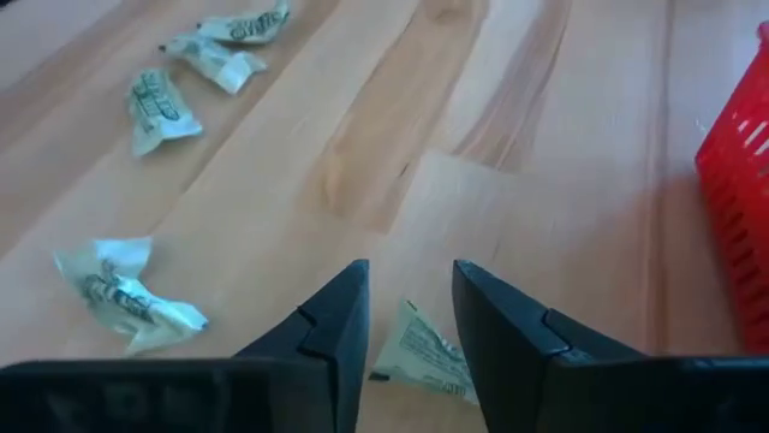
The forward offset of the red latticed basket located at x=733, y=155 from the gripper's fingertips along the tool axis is 1.7 inches.
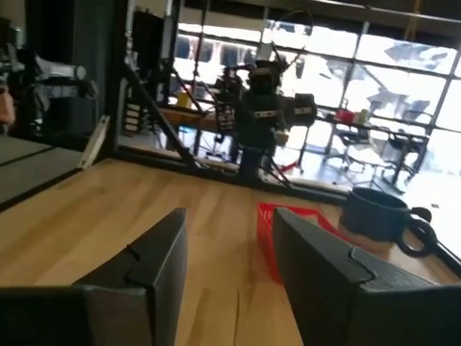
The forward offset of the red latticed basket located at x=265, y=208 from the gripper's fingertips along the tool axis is 14.8 inches.
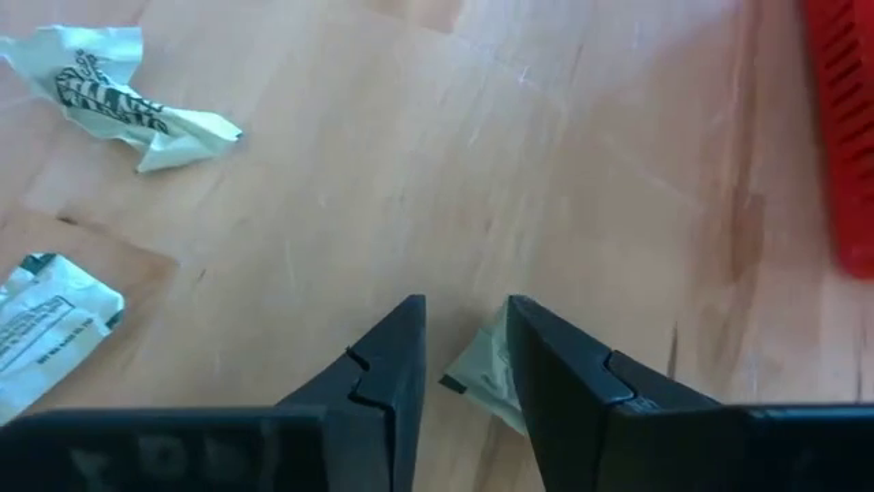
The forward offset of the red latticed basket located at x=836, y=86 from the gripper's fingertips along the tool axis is 2.1 inches.
